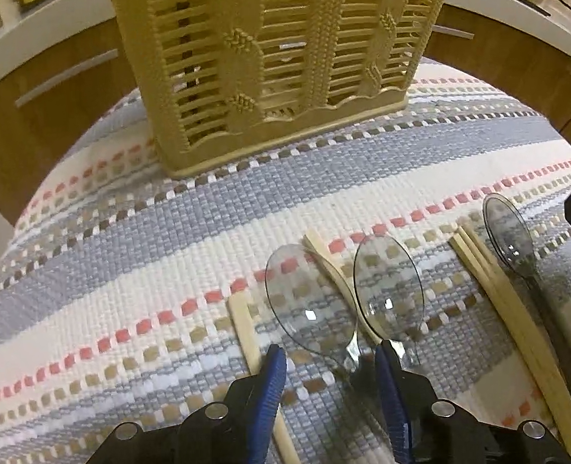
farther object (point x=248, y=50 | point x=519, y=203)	Point x=519, y=203
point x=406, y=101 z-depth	0.210 m
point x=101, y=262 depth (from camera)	0.148 m
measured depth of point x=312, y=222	0.158 m
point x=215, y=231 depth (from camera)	0.156 m
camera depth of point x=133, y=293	0.139 m
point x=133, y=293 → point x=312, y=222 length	0.098 m
